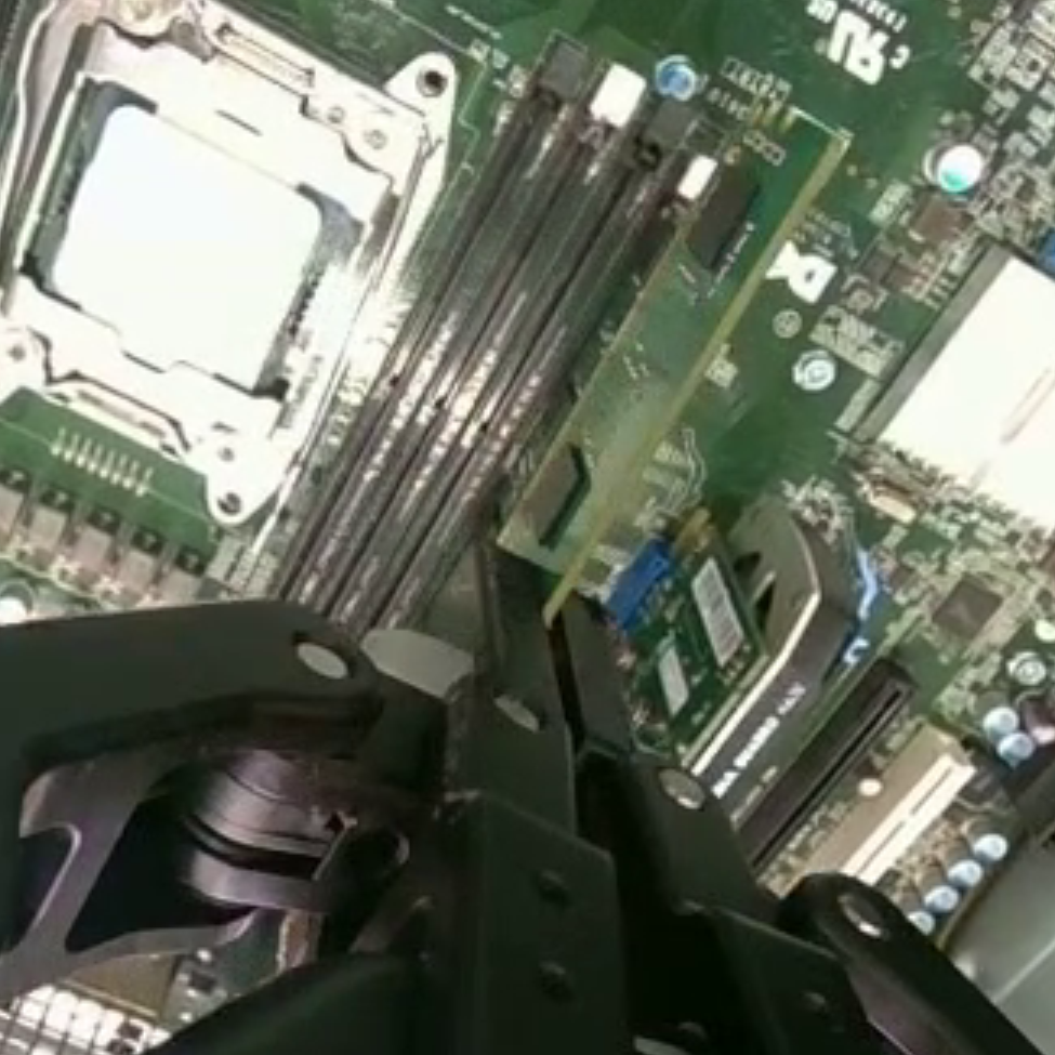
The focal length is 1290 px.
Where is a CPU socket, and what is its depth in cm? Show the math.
Location: (209, 206)
Endpoints: (116, 426), (265, 28)
Apparent size = √((265 - 116)² + (426 - 28)²) = 425 px
Physical size ≈ 8.2 cm
Distance = focal length · physical size / apparent size = 1290 · 8.2 / 425 = 24.9 cm
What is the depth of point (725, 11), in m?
0.23
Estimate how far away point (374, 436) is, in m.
0.27
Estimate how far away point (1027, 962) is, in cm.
30.2
